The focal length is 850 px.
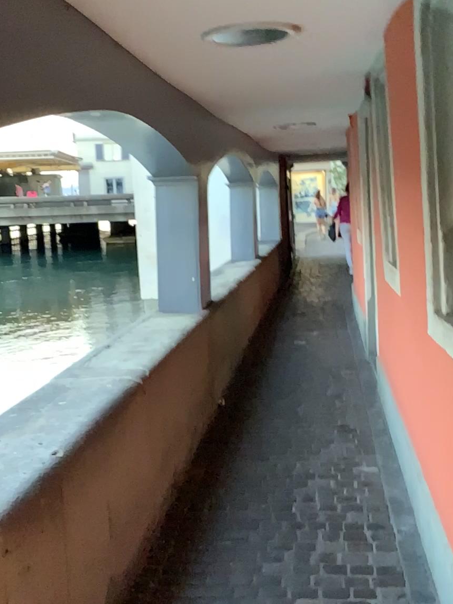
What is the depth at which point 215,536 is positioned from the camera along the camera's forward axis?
3489 mm

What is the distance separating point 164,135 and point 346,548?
2.23m

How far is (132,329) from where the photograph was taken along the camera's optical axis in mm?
4487

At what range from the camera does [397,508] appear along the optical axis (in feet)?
11.9

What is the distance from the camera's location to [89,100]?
113 inches

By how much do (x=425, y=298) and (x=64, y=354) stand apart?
172 centimetres

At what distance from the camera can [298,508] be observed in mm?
3720

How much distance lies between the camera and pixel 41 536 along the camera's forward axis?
7.38ft

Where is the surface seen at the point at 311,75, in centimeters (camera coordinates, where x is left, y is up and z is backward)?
(-44, 118, -440)

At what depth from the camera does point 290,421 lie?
5005 mm

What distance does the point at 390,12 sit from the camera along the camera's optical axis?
9.79ft

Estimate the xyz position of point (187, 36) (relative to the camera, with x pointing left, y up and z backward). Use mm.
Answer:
(150, 1031, -3258)

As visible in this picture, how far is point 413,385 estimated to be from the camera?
3509mm

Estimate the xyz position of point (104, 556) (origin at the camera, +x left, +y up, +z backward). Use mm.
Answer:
(404, -841, -2831)

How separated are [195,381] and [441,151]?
7.07 ft
